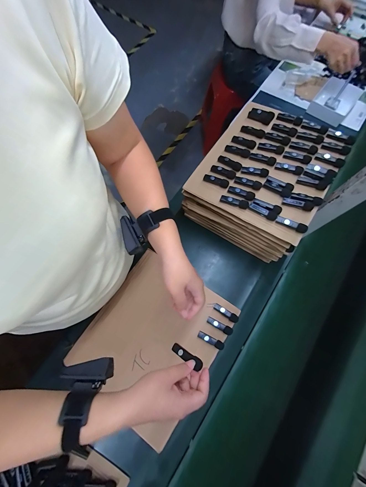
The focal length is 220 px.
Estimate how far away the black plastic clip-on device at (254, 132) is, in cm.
57.9
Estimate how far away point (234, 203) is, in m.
0.504
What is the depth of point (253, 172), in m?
0.525
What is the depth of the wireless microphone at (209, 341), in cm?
52.7
